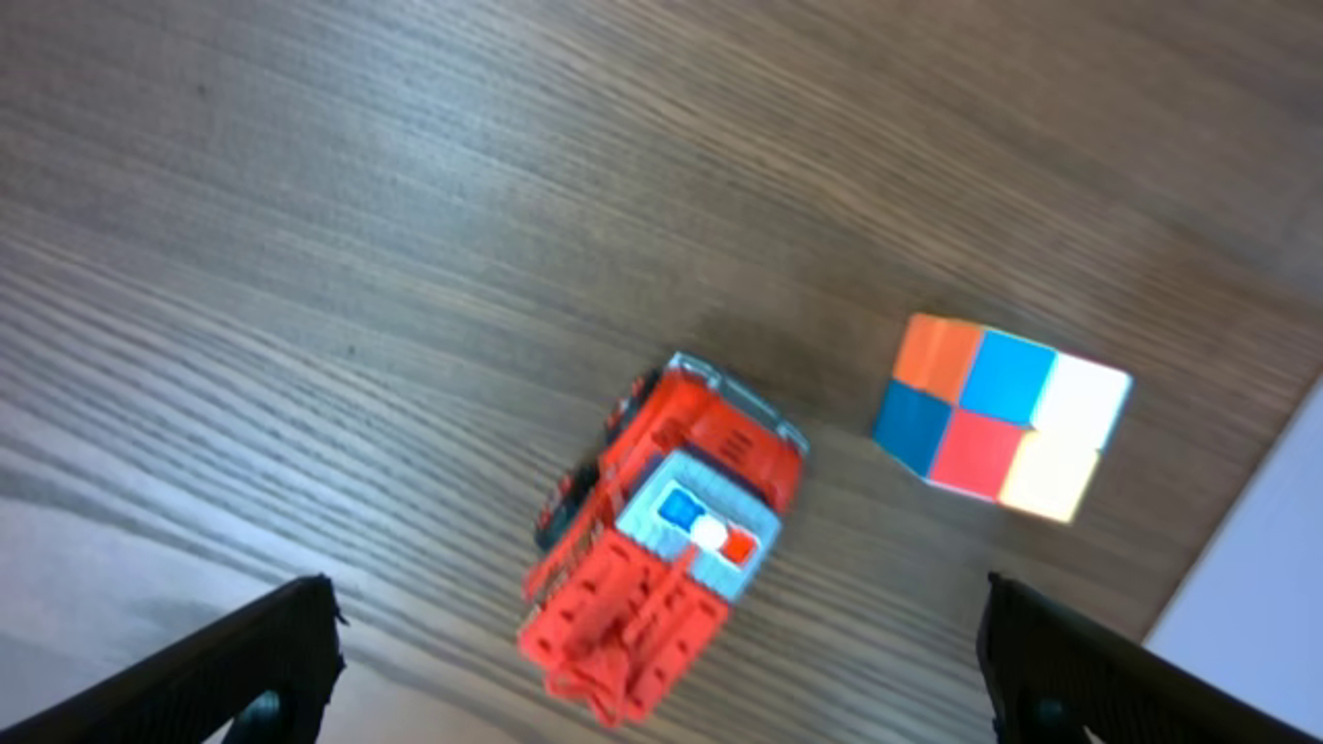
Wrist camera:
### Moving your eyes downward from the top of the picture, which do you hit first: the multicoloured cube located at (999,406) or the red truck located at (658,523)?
the multicoloured cube

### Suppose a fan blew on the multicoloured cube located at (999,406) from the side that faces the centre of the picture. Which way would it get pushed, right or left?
right

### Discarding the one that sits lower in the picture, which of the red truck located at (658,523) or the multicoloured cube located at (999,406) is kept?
the multicoloured cube

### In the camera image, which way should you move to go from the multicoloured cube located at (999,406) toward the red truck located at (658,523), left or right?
left

